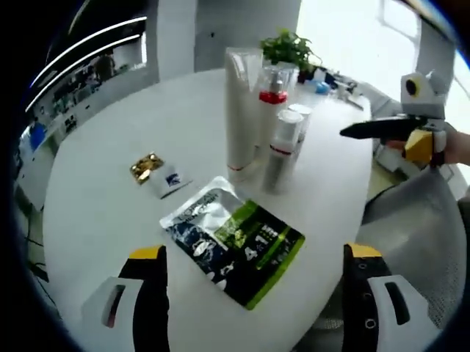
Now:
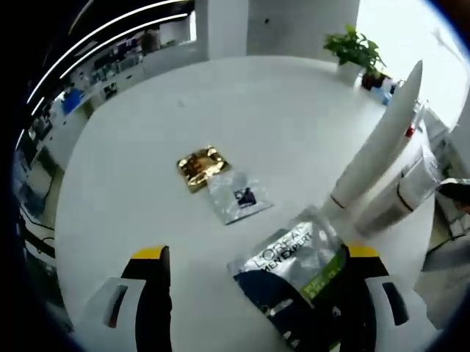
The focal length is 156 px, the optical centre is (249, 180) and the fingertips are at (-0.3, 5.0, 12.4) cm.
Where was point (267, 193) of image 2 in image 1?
[188, 174]
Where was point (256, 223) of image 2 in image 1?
[180, 193]
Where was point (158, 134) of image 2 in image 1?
[116, 151]
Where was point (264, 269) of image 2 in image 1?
[184, 221]
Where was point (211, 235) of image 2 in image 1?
[151, 208]
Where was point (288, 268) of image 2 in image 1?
[202, 219]
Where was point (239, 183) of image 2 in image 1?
[170, 172]
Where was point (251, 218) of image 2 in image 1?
[177, 192]
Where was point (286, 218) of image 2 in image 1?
[200, 187]
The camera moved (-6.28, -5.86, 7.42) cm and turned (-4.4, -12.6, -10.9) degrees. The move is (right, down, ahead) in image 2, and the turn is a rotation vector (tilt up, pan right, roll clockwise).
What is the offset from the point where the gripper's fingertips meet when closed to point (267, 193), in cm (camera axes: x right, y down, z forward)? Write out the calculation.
In image 1: (188, 174)
Lens distortion: too large to triangulate
Depth ≈ 18.5 cm
Right of the camera = (x − centre x) × depth ÷ focal length = (267 − 249) × 18.5 ÷ 156 = 2.1 cm
Down from the camera = (y − centre y) × depth ÷ focal length = (193 − 180) × 18.5 ÷ 156 = 1.5 cm
Offset = (right, down, depth) − fingertips = (2.1, 1.5, 18.5) − (-0.3, 5.0, 12.4) = (2.4, -3.5, 6.1) cm
Between the fingers? no
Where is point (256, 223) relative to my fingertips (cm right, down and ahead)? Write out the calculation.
In image 1: (180, 193)
Lens distortion: small
With the camera's turn undone = (180, 193) rotated by (4.4, 12.6, 10.9) degrees = (218, 171)
Shift in y = 171 − 223 = -52 px
Pixels from centre = 171 − 180 = -9 px
Depth = (focal length × move down − pixels from centre × move ahead) ÷ shift = (156 × (-5.86) − (-9) × 7.42) ÷ (-52) = (-914.16 − (-66.78)) ÷ (-52) = -847.38 ÷ (-52) = 16.3 cm
Right of the camera = (x − centre x) × depth ÷ focal length = (256 − 249) × 16.3 ÷ 156 = 0.7 cm
Down from the camera = (y − centre y) × depth ÷ focal length = (223 − 180) × 16.3 ÷ 156 = 4.5 cm
Offset = (right, down, depth) − fingertips = (0.7, 4.5, 16.3) − (-0.3, 5.0, 12.4) = (1.0, -0.5, 3.9) cm
Between the fingers? no
